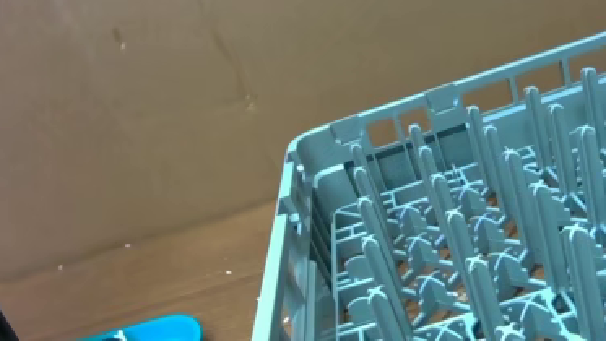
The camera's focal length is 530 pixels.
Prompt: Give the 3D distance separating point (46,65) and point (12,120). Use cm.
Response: The distance is about 8.5 cm.

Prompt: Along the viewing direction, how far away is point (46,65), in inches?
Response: 24.4 in or so.

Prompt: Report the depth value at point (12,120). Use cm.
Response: Maybe 65.4 cm.

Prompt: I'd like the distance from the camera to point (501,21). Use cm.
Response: About 54.0 cm from the camera.

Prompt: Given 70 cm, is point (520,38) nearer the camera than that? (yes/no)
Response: yes

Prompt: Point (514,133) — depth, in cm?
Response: The camera is 48.7 cm from point (514,133).

